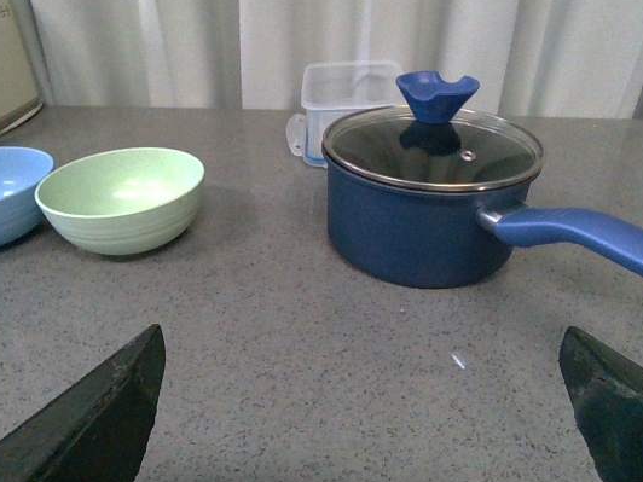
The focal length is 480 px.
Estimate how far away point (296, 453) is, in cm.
24.7
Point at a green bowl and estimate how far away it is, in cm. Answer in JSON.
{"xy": [126, 201], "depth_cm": 45.9}
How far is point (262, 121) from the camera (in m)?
0.698
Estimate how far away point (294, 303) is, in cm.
34.9
